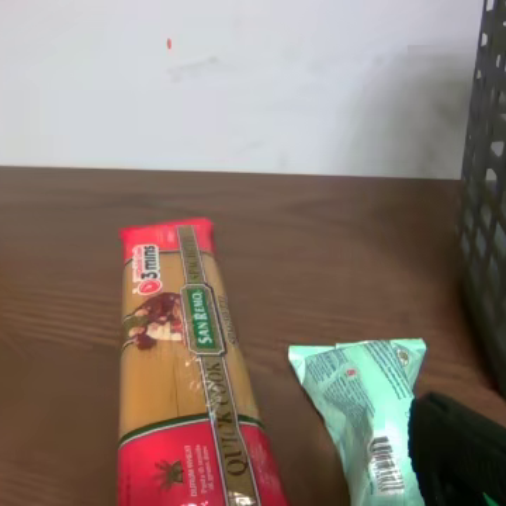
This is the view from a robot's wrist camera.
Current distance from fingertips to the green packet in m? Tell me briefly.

roughly 0.196 m

